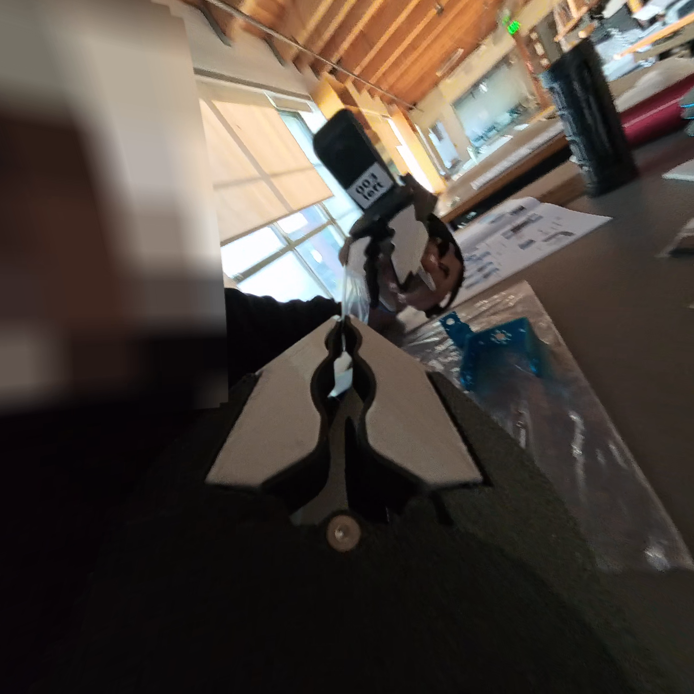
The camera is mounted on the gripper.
### From where this photo was taken, how far away is the printed paper sheet seen at (526, 232)?
0.48 meters

### Which is the more faraway one, the surface at (542, 126) or the surface at (687, 7)?
the surface at (687, 7)

### From where the camera sits, does the surface at (216, 527) lie nearer than the blue metal bracket seen at (492, 349)?
yes

### Tell me how far into the scene the surface at (240, 167) sits, measured from the camera.
2.72 meters

### How much is the distance from the surface at (255, 206) to the blue metal bracket seen at (492, 349)?
2.91 meters

### Where along the depth axis is the surface at (227, 34), counting from the camera?
3.04 meters

### How far is it from the printed paper sheet seen at (526, 232) over to the surface at (216, 527)?
0.57 meters

### How far away from the viewer does the surface at (275, 77) sit?
3.73 meters

